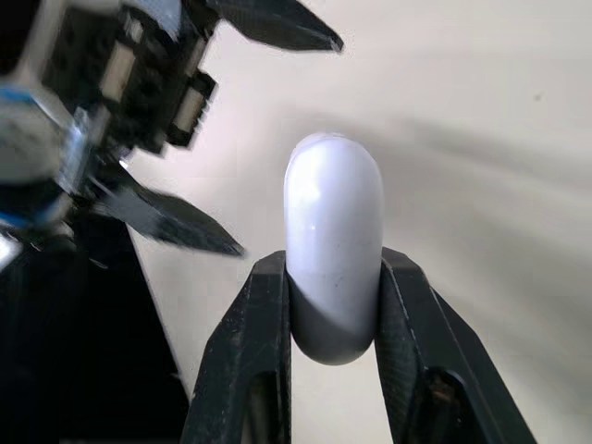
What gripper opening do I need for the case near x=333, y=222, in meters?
0.020 m
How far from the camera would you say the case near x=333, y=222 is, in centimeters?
7.1 cm
